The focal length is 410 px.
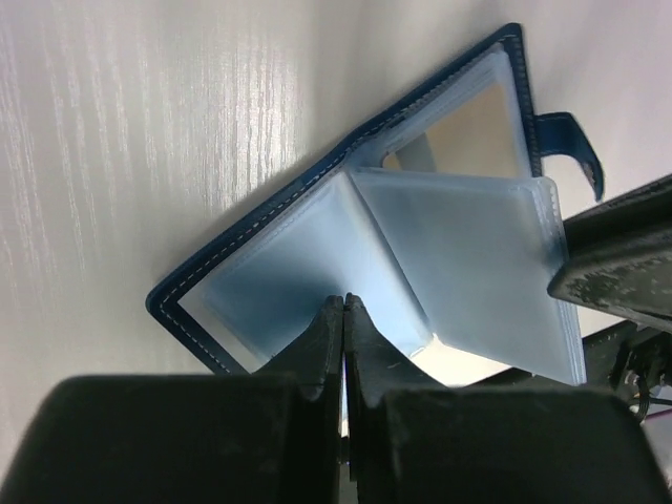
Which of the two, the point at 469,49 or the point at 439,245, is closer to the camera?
the point at 439,245

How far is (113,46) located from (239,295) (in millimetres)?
74

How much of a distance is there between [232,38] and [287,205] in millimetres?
48

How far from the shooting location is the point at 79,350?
0.367 ft

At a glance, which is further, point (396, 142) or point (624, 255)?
point (396, 142)

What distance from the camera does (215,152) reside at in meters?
0.11

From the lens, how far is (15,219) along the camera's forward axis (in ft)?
0.31

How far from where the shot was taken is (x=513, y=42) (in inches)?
6.09

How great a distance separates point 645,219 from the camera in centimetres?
9.8

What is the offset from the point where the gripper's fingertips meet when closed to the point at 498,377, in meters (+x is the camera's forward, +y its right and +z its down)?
(0.102, 0.096, 0.058)

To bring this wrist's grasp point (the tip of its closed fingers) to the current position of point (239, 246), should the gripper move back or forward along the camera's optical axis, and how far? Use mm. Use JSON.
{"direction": "back", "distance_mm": 25}

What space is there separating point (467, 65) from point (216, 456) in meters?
0.15

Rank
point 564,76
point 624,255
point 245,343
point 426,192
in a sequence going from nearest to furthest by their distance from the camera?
point 624,255 < point 426,192 < point 245,343 < point 564,76

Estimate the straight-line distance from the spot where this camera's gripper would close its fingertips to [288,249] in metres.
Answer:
0.03

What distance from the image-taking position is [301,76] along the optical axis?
11.9 centimetres

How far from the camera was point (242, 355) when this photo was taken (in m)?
0.14

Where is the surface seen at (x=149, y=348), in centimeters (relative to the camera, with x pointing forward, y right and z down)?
(12.2, -5.8, 2.9)

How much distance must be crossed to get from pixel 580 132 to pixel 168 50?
170 mm

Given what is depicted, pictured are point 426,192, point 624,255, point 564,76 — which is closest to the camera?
point 624,255

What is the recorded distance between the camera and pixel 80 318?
0.11m

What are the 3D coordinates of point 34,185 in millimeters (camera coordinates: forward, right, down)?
(94, -71, -16)

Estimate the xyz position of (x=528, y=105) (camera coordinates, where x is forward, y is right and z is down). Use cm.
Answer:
(16.9, 7.8, -6.1)

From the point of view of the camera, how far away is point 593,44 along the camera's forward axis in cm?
18.7

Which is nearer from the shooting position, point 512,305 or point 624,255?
point 624,255

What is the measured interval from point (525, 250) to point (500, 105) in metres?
0.08

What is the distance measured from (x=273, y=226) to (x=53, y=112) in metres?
0.06

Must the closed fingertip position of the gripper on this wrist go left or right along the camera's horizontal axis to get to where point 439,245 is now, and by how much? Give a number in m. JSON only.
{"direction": "right", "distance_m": 0.030}
